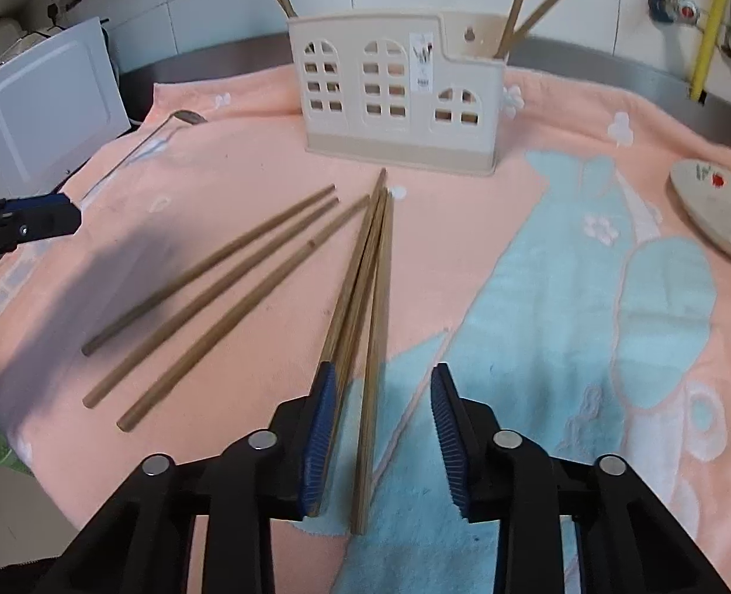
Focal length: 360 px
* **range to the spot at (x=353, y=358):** 18.6 cm
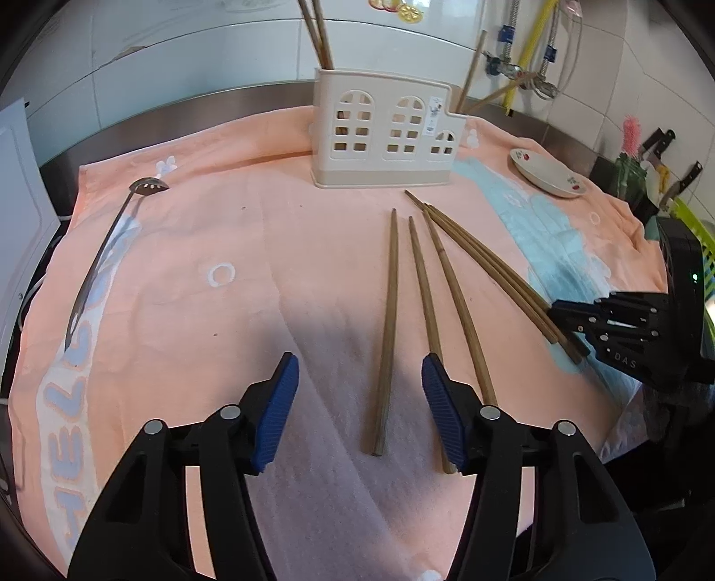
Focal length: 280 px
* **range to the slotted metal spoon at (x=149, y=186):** 25.1 cm
